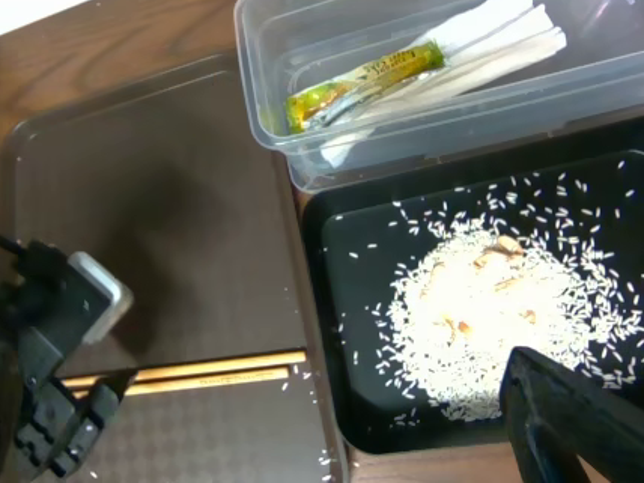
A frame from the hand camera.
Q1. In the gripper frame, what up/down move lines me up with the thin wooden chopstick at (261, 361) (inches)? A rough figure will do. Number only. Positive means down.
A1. 8

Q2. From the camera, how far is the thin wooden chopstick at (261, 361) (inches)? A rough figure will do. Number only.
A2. 15

